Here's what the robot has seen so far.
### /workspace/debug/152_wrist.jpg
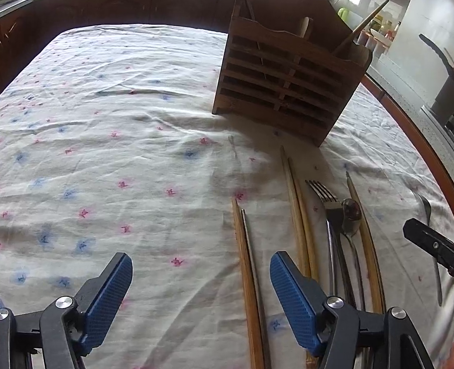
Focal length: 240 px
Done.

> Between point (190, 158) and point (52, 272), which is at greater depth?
Point (190, 158)
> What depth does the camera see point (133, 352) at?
11 cm
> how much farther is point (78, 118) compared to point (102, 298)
14 cm
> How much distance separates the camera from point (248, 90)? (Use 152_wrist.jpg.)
24 cm
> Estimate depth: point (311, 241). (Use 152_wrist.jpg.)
19 cm
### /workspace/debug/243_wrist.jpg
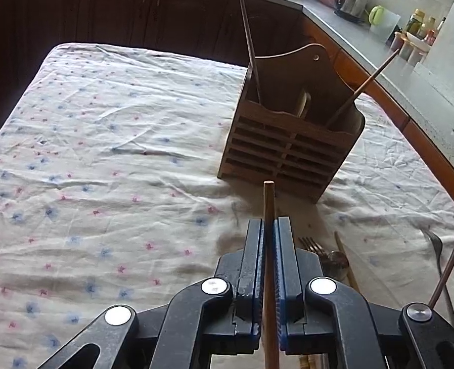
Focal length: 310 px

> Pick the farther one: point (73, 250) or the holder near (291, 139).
The holder near (291, 139)
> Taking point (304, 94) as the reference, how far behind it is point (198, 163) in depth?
7 cm
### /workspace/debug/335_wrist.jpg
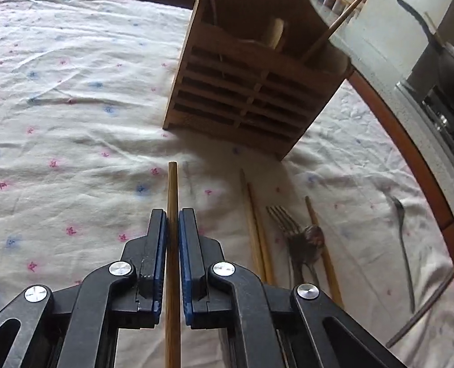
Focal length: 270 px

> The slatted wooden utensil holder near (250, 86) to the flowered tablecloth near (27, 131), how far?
20 cm
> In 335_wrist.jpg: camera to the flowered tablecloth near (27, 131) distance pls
19 cm
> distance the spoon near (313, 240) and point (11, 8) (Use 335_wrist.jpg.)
55 cm
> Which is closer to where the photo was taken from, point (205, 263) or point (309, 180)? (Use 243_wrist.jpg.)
Point (205, 263)
